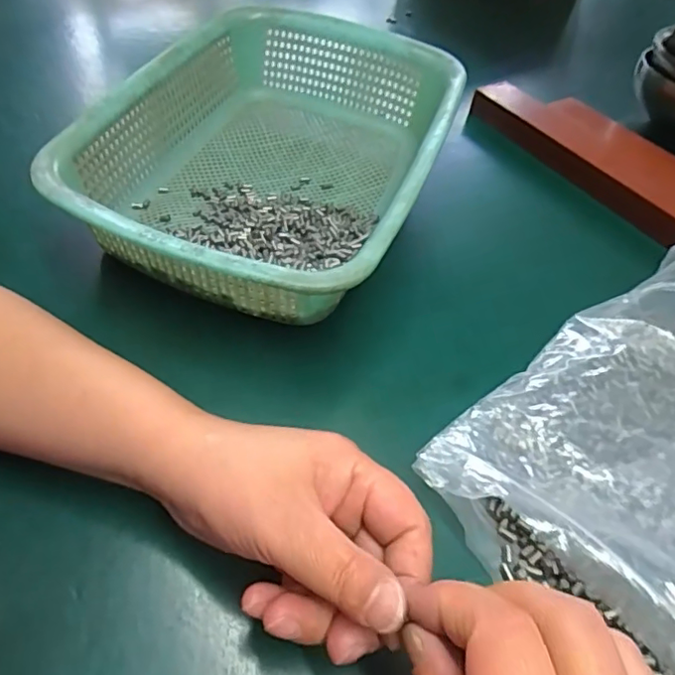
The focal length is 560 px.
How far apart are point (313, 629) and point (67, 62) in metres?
0.589

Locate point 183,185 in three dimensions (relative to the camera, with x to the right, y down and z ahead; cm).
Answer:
(-12.4, -12.3, 42.1)

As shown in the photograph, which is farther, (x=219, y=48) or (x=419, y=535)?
(x=219, y=48)

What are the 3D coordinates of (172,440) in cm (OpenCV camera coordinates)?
(-7.0, 4.1, 23.2)

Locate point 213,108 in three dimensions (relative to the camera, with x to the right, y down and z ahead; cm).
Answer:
(-10.9, -20.1, 45.7)

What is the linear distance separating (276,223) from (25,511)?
0.772 feet

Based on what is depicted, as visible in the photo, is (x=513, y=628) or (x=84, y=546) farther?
(x=84, y=546)

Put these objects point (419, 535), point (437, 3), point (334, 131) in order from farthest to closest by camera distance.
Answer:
point (437, 3), point (334, 131), point (419, 535)

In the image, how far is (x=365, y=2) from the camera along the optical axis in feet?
2.558

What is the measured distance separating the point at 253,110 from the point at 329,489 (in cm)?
38.0

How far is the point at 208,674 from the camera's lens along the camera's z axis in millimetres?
236

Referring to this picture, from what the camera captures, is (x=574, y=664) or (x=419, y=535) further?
(x=419, y=535)

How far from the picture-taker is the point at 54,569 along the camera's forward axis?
9.93 inches

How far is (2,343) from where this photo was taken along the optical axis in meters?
0.240

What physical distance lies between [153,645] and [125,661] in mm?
11

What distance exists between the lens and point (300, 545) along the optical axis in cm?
20.7

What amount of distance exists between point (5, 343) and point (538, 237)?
495 mm

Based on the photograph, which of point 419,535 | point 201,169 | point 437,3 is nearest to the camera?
point 419,535

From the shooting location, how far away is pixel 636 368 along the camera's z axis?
352 millimetres

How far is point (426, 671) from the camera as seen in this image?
196mm

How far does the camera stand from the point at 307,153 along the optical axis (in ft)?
1.550

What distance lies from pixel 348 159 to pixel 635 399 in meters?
0.279

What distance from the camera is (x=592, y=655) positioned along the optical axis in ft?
0.559
